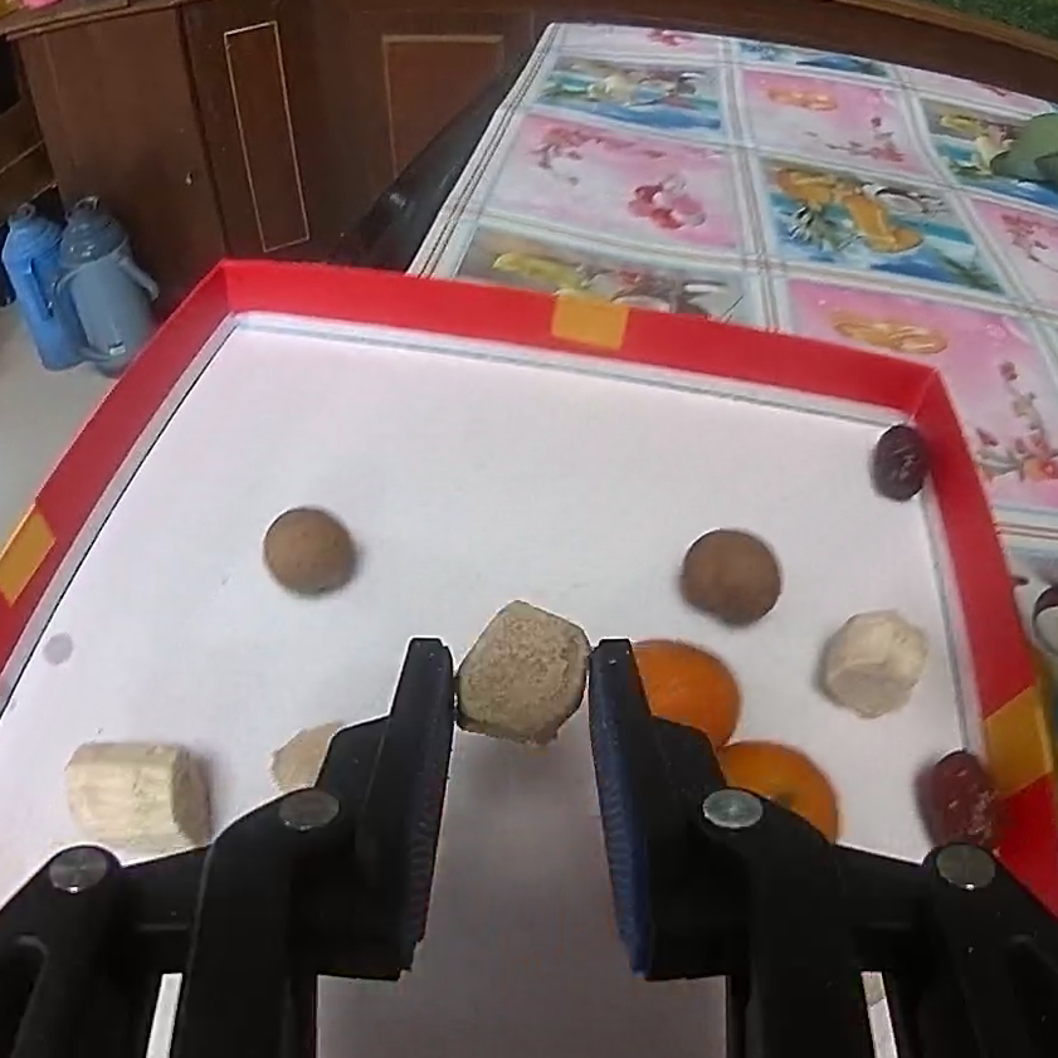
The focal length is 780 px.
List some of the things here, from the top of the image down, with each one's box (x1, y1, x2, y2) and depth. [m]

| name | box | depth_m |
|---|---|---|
| blue thermos | [57, 198, 159, 375] | 1.379 |
| blue thermos | [0, 206, 86, 370] | 1.322 |
| round brown nut | [263, 507, 357, 596] | 0.189 |
| round brown nut | [681, 530, 782, 626] | 0.188 |
| orange fruit | [633, 640, 741, 750] | 0.157 |
| orange fruit | [718, 741, 839, 840] | 0.140 |

